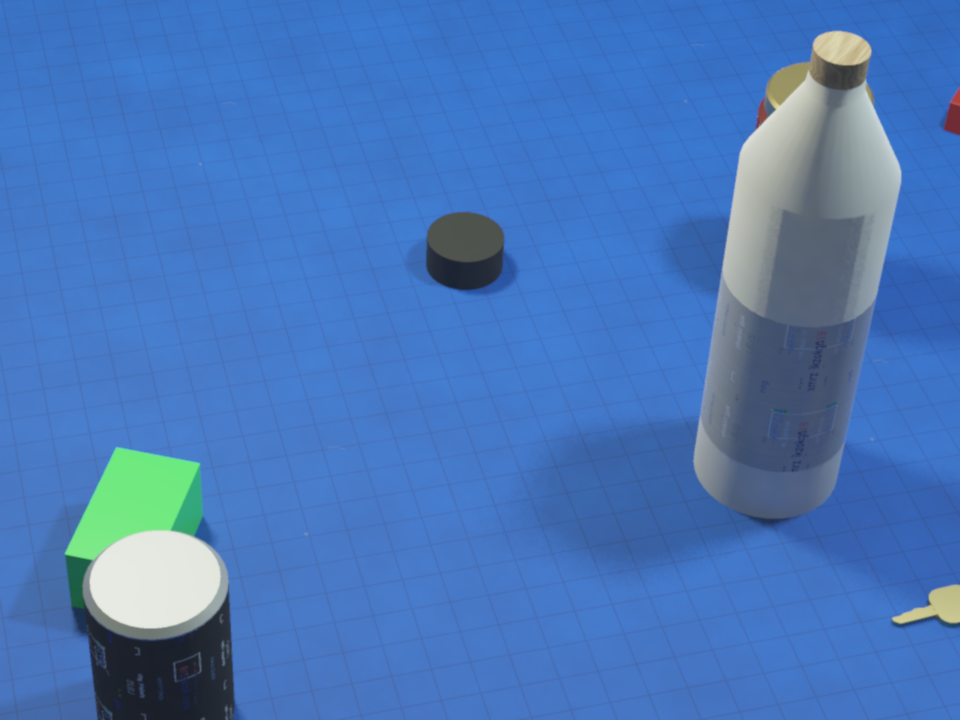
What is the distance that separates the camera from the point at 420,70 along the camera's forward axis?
1671 mm

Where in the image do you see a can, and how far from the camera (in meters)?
(160, 629), 1.129 meters

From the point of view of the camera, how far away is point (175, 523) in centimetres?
127.4

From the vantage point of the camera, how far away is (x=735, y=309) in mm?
1267

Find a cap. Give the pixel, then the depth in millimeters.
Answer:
[464,250], 1484 millimeters

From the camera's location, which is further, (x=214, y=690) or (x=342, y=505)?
(x=342, y=505)

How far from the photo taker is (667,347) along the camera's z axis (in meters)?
1.46

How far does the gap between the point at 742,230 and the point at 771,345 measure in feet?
0.23

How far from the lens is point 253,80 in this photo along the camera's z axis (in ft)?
5.42

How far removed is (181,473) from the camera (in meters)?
1.30

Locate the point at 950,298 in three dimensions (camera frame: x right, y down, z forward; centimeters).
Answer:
(31.4, -4.1, 150.7)

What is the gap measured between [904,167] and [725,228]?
15.4cm

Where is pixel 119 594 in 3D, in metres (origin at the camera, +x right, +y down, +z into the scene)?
(-0.183, 0.119, 1.143)

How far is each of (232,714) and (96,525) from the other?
137mm

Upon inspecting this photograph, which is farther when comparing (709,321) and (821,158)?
(709,321)

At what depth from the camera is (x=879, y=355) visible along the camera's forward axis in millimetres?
1463

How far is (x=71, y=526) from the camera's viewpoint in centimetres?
132.4

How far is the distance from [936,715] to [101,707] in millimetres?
456

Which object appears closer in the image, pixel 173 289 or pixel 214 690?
pixel 214 690
